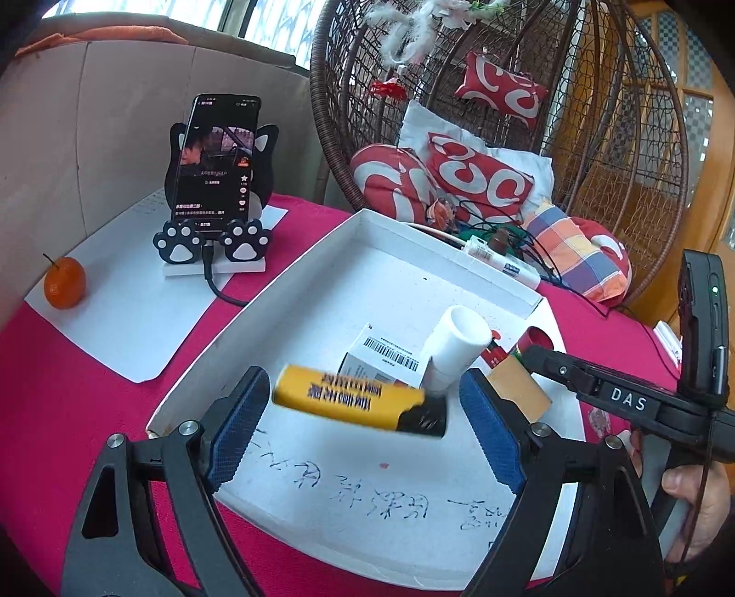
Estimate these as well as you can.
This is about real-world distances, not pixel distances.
distance between the spot at pixel column 255, row 409 and the spot at pixel column 224, row 470 - 3 cm
the spot at pixel column 146, row 419 distance to camera - 12 cm
farther from viewpoint the spot at pixel column 181, row 356 vs the spot at pixel column 547, row 262 - the spot at pixel column 547, row 262
the spot at pixel column 547, row 262 ↔ the spot at pixel column 465, row 417 distance - 56 cm
more remote of the spot at pixel column 224, row 470 and the spot at pixel column 162, row 104 - the spot at pixel column 162, row 104
